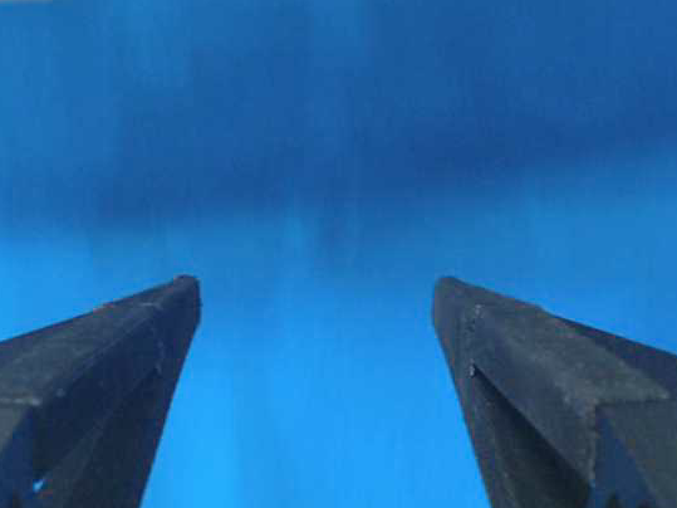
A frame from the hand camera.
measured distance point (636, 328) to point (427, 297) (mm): 54
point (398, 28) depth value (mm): 194
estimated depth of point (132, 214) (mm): 197
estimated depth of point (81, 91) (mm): 192
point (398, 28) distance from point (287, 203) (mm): 49
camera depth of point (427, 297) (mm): 205
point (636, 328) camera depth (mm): 210
